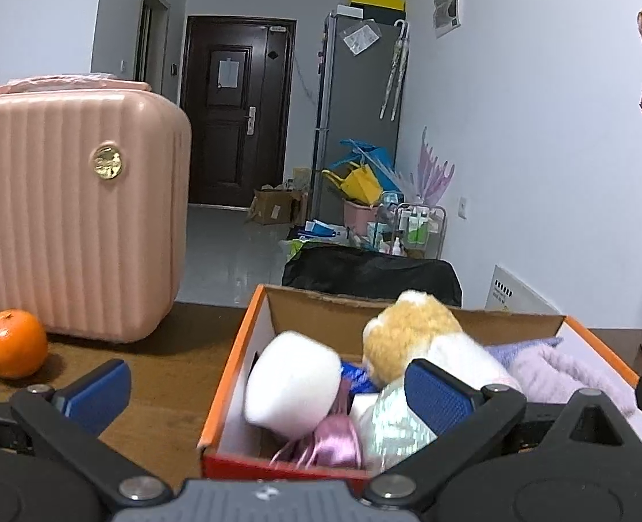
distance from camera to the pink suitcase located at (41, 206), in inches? roughly 12.4 inches
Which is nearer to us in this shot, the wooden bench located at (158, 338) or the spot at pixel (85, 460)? the spot at pixel (85, 460)
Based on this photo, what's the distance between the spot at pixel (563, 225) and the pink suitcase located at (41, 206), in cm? roughly 124.4 centimeters
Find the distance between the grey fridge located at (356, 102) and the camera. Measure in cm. roughly 281.2 centimeters
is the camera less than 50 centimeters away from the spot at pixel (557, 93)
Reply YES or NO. NO
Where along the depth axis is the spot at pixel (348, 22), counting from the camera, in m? roughly 2.633 meters
